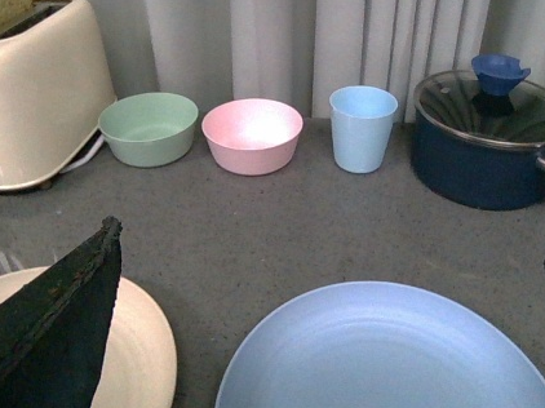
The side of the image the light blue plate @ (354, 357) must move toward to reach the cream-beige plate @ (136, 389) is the left.
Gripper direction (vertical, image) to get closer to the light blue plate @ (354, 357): down.
